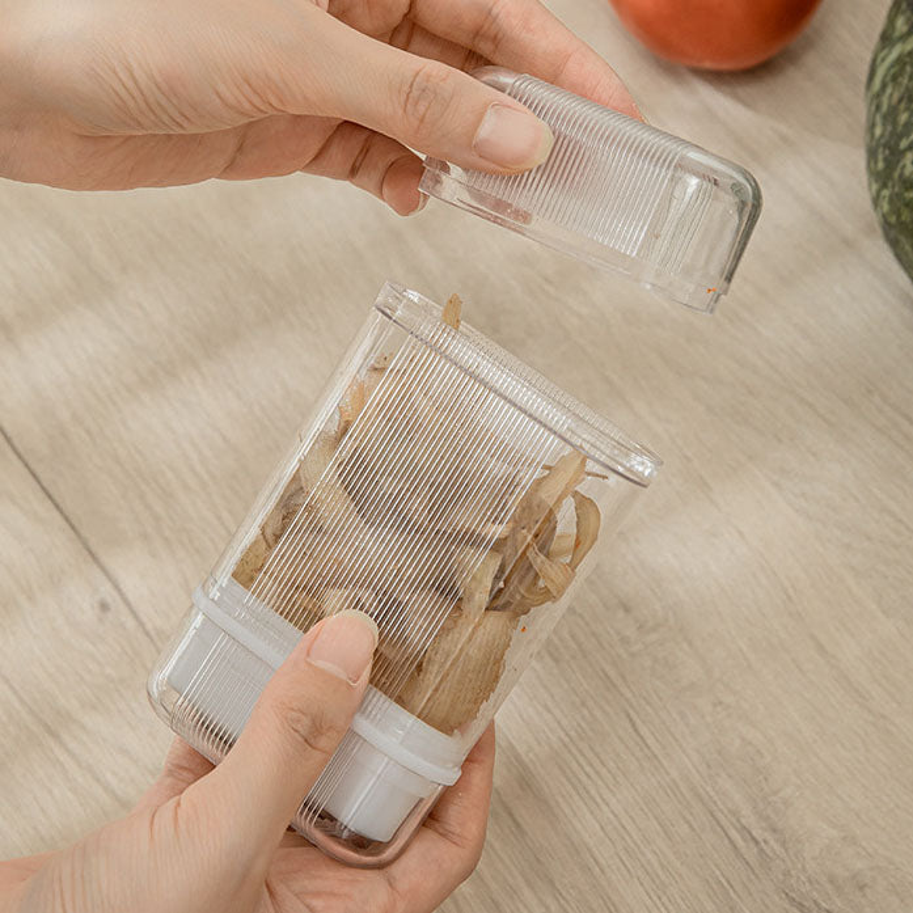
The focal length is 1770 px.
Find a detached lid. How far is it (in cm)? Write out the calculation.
Position in the image: (616, 195)
Edges: (427, 159), (747, 242)
Size in the image = sqrt((747 - 427)**2 + (242 - 159)**2) = 331 px
Actual size ~ 8.3 cm
Distance from the camera = focal length * actual size / size in the image = 1770 * 8.3 / 331 = 44.4 cm
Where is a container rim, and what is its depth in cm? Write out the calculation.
Position in the image: (521, 379)
Edges: (380, 290), (655, 476)
Size in the image = sqrt((655 - 380)**2 + (476 - 290)**2) = 332 px
Actual size ~ 8.2 cm
Distance from the camera = focal length * actual size / size in the image = 1770 * 8.2 / 332 = 43.7 cm
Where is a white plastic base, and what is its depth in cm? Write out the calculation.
Position in the image: (364, 752)
Edges: (184, 639), (430, 794)
Size in the image = sqrt((430 - 184)**2 + (794 - 639)**2) = 291 px
Actual size ~ 7.2 cm
Distance from the camera = focal length * actual size / size in the image = 1770 * 7.2 / 291 = 43.8 cm
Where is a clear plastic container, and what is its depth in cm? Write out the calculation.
Position in the image: (409, 552)
Edges: (295, 827), (519, 363)
Size in the image = sqrt((519 - 295)**2 + (827 - 363)**2) = 515 px
Actual size ~ 12.7 cm
Distance from the camera = focal length * actual size / size in the image = 1770 * 12.7 / 515 = 43.6 cm
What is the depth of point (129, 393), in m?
0.560
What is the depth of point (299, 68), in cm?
44.2
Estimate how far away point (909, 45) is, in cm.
51.7
